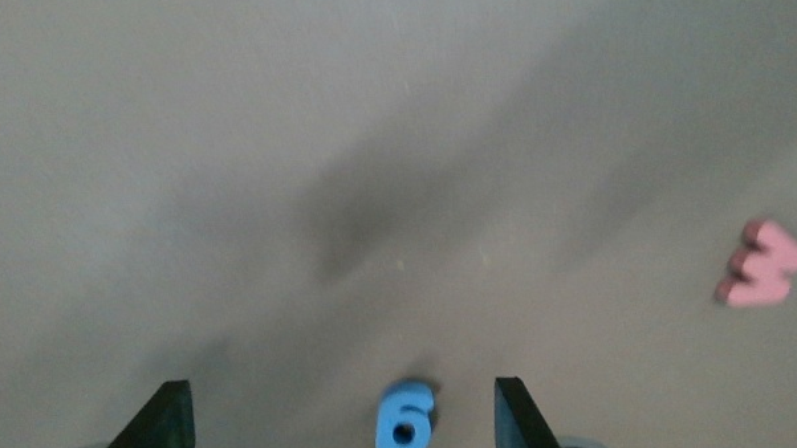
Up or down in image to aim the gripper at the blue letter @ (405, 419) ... down
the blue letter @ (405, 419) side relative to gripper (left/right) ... right
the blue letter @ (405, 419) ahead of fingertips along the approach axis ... 0.053m
